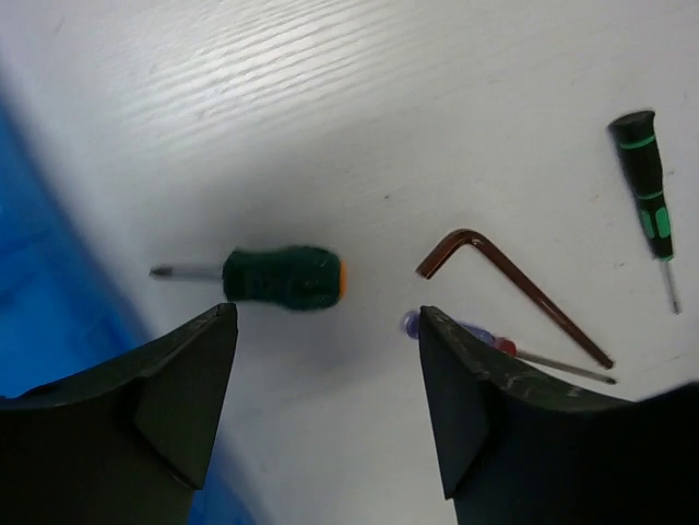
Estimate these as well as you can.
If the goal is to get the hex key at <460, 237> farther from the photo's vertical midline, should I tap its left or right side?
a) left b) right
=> a) left
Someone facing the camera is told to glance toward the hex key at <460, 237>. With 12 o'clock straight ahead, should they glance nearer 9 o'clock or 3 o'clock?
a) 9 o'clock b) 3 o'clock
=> a) 9 o'clock
